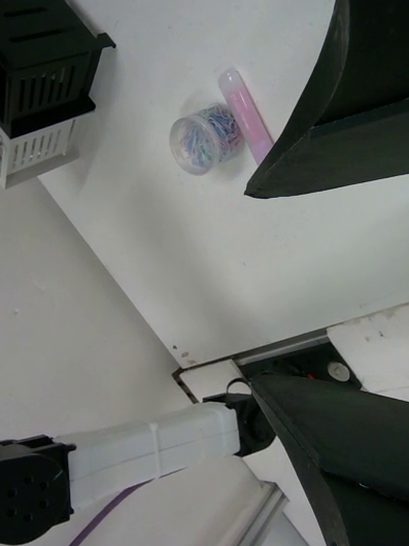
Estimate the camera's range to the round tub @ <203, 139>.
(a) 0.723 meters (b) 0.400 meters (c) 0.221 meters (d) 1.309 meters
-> b
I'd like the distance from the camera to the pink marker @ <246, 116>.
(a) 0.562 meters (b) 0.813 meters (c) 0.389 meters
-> c
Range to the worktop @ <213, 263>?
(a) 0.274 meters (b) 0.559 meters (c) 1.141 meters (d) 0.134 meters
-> b
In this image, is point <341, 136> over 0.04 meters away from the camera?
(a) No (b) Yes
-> b
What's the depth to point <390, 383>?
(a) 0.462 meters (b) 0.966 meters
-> a
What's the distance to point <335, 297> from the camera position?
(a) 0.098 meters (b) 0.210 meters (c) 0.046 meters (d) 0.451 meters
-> d
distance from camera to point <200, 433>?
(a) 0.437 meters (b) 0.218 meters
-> a
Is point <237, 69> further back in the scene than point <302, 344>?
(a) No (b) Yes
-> a
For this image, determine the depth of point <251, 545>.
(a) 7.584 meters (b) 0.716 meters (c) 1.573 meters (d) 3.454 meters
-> b
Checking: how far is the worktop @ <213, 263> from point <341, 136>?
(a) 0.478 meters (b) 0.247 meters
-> a
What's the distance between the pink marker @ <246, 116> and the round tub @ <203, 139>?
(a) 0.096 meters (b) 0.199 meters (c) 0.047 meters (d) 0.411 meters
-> c
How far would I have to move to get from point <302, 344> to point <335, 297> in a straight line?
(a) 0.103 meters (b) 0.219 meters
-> a
